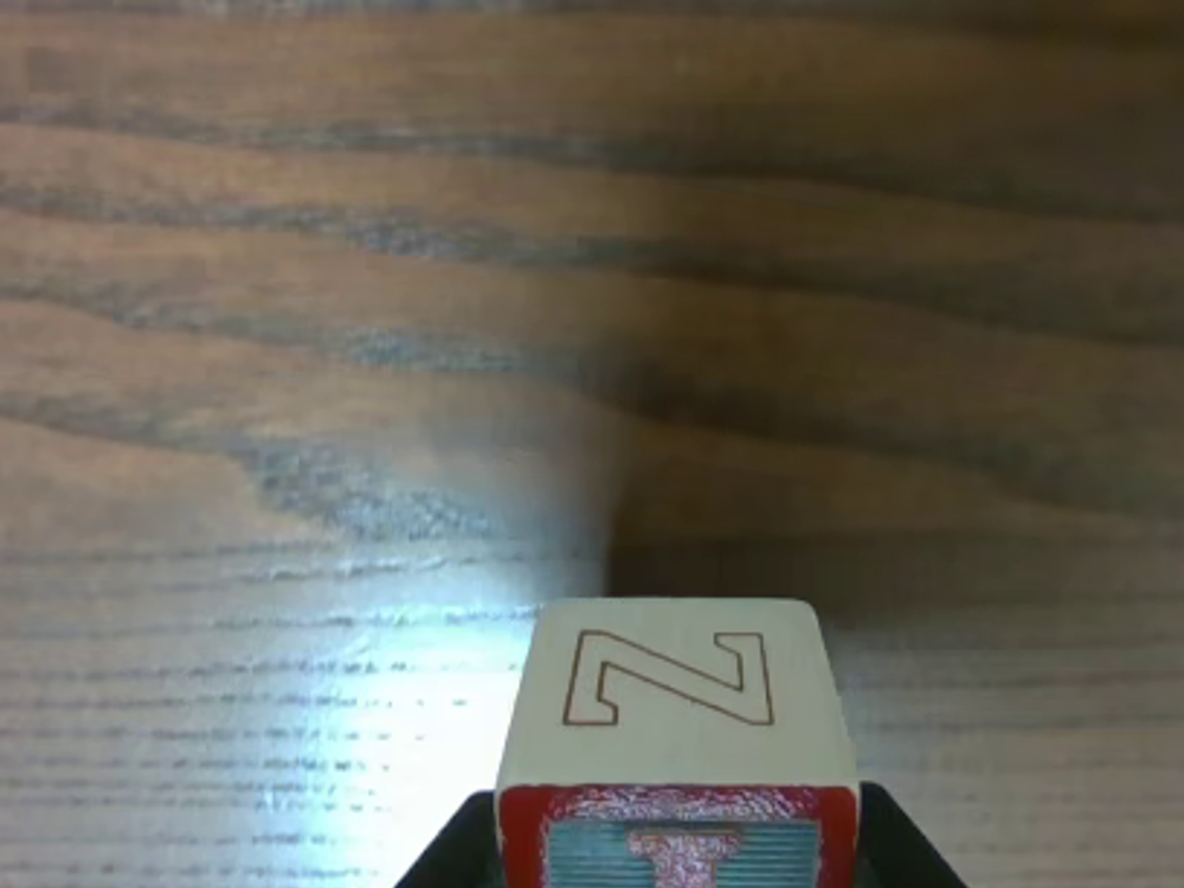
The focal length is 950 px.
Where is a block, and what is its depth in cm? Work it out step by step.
Location: (680, 767)
Endpoints: (497, 816), (857, 816)
Apparent size = 857 − 497 = 360 px
True size ≈ 2.9 cm
Depth = focal length × true size ÷ apparent size = 950 × 2.9 ÷ 360 = 7.7 cm
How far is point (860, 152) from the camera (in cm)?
10.7
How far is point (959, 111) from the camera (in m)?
0.106
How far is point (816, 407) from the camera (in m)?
0.114
